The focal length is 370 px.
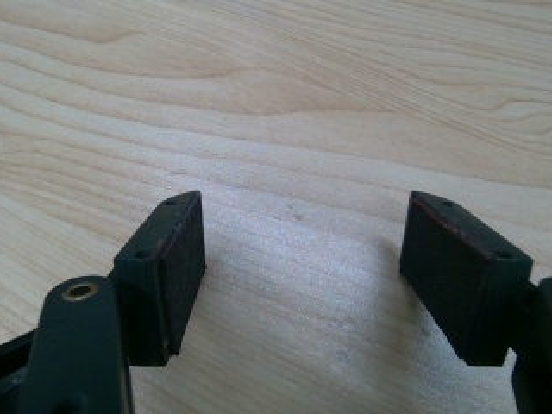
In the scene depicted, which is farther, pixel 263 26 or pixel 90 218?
pixel 263 26

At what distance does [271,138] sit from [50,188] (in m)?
0.073

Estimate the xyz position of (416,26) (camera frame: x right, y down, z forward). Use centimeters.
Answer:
(6.0, -7.7, 15.9)

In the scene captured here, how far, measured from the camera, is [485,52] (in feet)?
0.495

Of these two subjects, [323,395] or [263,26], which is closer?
[323,395]

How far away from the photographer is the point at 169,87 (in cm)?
13.9

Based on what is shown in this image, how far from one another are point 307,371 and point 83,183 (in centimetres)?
8.9

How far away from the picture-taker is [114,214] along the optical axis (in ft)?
0.371

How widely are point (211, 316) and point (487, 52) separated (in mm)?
147

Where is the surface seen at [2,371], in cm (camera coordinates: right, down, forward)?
(-4.5, 2.7, 5.9)

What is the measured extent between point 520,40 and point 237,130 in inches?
4.93

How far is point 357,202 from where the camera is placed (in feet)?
0.380

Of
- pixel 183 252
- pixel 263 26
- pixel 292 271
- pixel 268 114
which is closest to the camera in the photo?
pixel 183 252

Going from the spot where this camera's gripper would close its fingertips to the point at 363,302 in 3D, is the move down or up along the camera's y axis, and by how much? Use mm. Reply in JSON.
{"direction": "down", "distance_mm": 22}

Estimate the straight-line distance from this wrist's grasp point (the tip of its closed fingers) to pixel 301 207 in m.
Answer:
0.006

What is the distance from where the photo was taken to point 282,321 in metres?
0.098

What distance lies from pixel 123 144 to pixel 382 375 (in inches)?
4.19

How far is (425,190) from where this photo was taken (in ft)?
0.388

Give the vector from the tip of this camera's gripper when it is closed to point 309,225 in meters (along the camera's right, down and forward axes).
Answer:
(0.003, 0.002, 0.002)

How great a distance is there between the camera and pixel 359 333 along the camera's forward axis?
9.7cm

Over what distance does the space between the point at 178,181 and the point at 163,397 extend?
62mm

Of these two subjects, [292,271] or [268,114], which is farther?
[268,114]

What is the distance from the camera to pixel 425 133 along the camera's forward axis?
0.425 ft

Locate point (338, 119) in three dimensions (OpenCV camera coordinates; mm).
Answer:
(22, -31, 132)

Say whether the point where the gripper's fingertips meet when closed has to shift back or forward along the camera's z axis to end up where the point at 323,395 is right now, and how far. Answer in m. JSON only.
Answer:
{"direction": "back", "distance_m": 0.021}

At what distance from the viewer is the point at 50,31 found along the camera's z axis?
6.11 inches

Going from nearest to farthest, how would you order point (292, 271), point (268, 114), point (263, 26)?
point (292, 271)
point (268, 114)
point (263, 26)
